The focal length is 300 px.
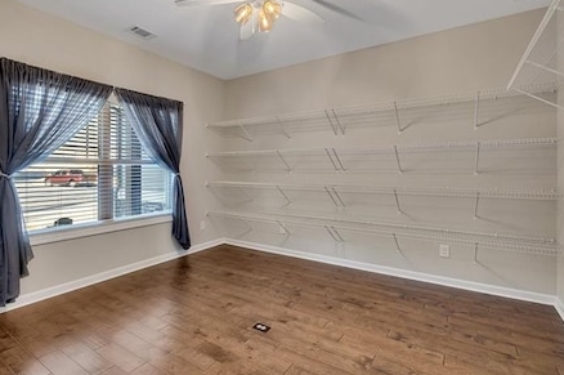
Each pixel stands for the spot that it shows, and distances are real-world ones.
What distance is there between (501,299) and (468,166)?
121 centimetres

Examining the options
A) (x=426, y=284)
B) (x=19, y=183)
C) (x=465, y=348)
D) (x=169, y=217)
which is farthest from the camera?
(x=169, y=217)

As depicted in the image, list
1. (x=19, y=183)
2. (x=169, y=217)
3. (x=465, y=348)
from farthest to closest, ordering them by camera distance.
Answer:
(x=169, y=217) > (x=19, y=183) > (x=465, y=348)

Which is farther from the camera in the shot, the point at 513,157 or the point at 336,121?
the point at 336,121

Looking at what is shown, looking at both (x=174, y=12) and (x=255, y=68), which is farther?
(x=255, y=68)

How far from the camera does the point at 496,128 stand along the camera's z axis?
2.86 m

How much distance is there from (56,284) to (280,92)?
10.7 ft

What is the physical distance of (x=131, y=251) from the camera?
3.43 metres

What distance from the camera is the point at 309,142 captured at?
3875 mm

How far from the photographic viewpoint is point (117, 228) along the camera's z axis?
3.27 metres

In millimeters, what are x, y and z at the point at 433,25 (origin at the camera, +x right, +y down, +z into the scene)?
(1465, -1592, 2880)

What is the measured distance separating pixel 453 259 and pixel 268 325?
1973 millimetres

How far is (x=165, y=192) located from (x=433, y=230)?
10.4 feet

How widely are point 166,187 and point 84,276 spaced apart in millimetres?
1349

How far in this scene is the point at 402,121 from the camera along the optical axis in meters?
3.26

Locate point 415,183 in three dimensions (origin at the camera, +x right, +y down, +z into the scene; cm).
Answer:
(139, -6, 324)

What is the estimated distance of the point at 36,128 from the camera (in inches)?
96.6

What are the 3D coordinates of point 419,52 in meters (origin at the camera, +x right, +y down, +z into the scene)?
(1.43, -1.44, 3.13)

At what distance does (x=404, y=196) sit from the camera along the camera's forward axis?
10.8 ft

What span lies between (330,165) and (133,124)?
2.35 metres

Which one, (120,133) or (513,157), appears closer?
(513,157)

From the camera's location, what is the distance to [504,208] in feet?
9.40

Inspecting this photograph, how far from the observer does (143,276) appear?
3279 millimetres
